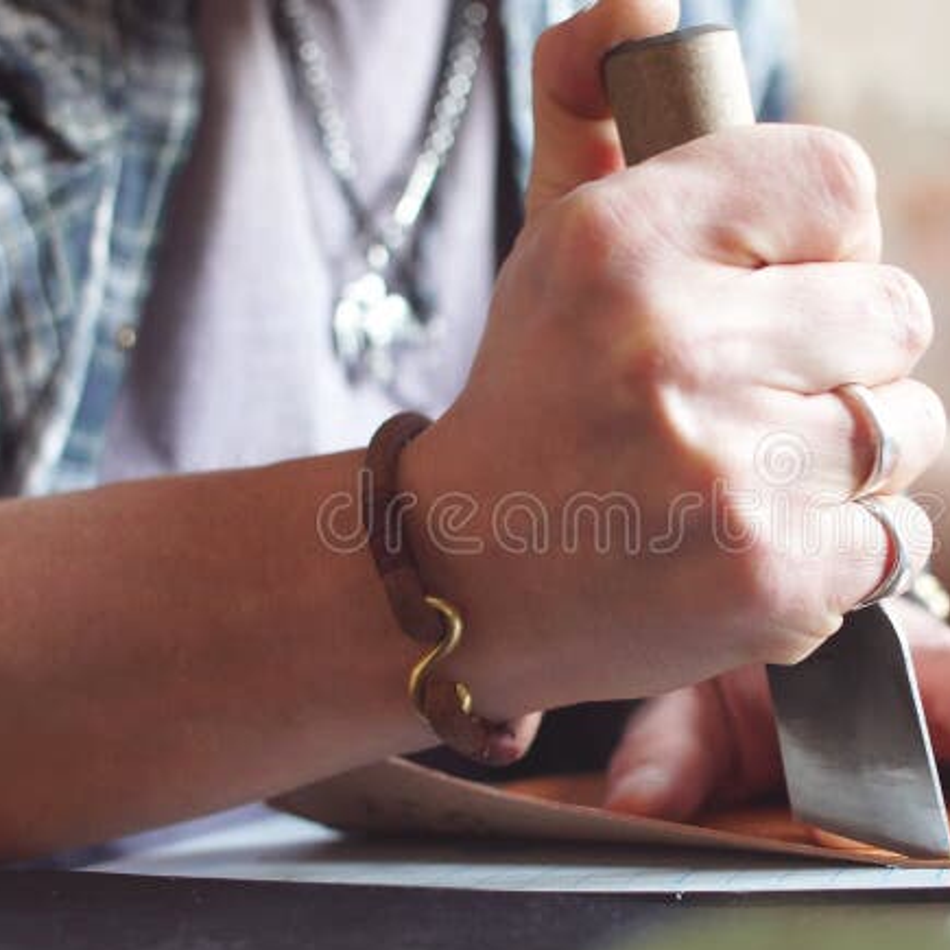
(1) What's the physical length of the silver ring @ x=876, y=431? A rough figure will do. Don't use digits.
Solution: Twenty-one millimetres
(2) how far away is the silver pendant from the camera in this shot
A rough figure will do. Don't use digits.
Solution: Seven hundred fifty-eight millimetres
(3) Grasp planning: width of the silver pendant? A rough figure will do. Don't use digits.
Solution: Twenty-six millimetres
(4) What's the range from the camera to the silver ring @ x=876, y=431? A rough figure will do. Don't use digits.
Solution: Five hundred twenty-three millimetres
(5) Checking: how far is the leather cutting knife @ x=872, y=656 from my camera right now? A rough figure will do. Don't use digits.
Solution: Five hundred forty-five millimetres
